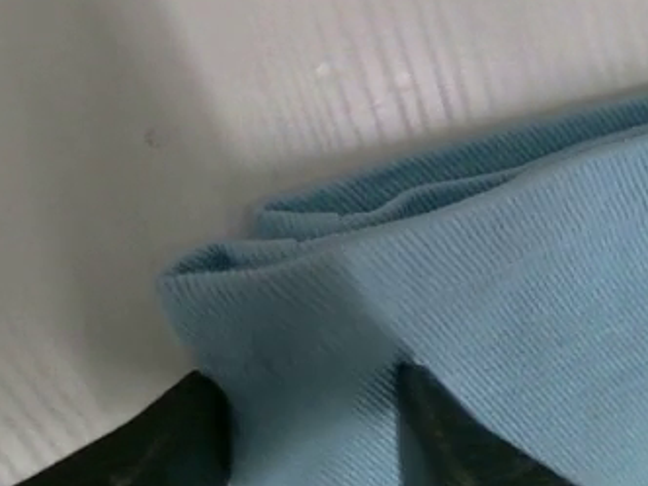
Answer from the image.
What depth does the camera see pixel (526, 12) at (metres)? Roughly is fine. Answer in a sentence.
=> Seen from the camera, pixel (526, 12) lies at a depth of 0.14 metres.
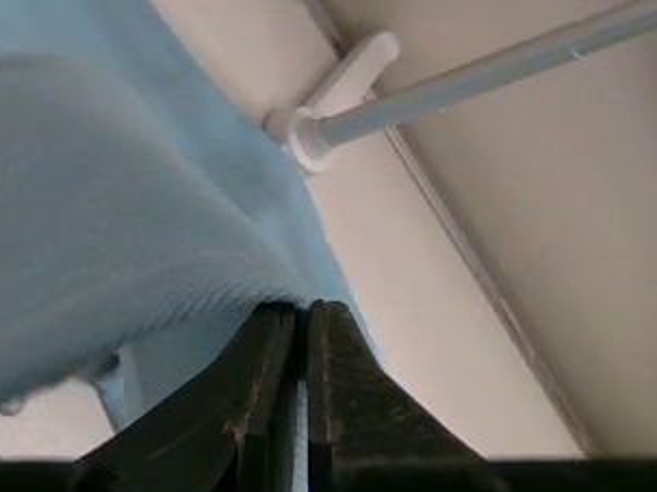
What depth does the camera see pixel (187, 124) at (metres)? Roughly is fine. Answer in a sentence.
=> Seen from the camera, pixel (187, 124) lies at a depth of 0.61 metres.
